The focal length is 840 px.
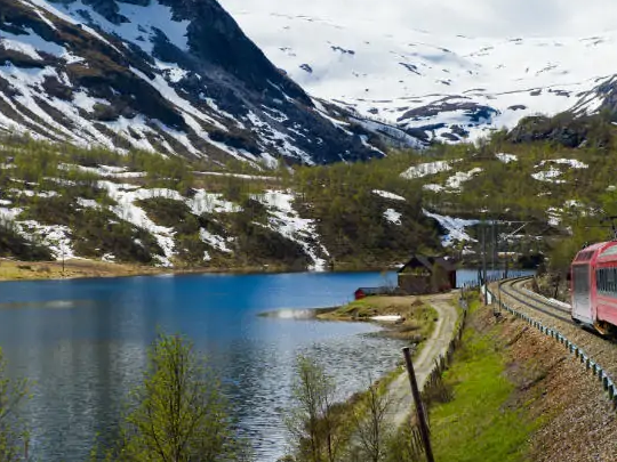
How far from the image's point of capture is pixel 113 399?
206 feet

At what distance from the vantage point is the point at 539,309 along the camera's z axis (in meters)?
79.1

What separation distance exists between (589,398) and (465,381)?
24.6 m

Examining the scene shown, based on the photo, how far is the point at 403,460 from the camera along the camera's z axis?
117ft

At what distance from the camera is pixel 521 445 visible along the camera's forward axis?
107 ft

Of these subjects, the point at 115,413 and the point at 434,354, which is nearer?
the point at 115,413

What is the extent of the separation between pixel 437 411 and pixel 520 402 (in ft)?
32.0

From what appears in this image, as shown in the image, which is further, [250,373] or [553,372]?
[250,373]

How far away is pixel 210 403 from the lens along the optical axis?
118 ft

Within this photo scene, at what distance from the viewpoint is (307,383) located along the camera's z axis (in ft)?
134

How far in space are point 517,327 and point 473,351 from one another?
4.41 metres

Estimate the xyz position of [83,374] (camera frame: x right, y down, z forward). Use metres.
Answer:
(-19.43, 12.48, 73.63)

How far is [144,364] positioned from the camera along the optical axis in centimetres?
7854

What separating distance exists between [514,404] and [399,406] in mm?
13565

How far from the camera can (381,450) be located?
40.1 metres

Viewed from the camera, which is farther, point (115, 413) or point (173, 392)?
point (115, 413)

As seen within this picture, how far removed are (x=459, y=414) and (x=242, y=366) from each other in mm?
34892

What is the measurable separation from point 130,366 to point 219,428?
43556 mm

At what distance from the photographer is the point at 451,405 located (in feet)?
163

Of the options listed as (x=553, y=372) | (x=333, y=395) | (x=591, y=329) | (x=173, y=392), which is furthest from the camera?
(x=333, y=395)

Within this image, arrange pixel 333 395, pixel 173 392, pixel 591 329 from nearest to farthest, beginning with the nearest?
1. pixel 173 392
2. pixel 591 329
3. pixel 333 395

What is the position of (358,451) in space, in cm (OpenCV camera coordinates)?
(239, 1061, 4040)

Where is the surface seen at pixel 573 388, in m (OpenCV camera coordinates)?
(10.95, 6.53, 34.49)
